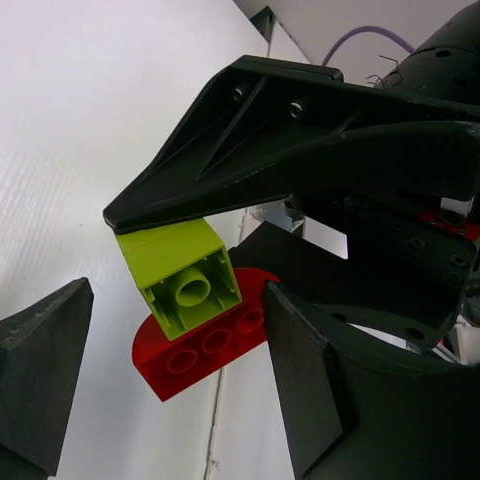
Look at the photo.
Does the yellow-green brick seen at <179, 264> lie closer than 1 centimetre to the tips of the claw? Answer yes or no.
no
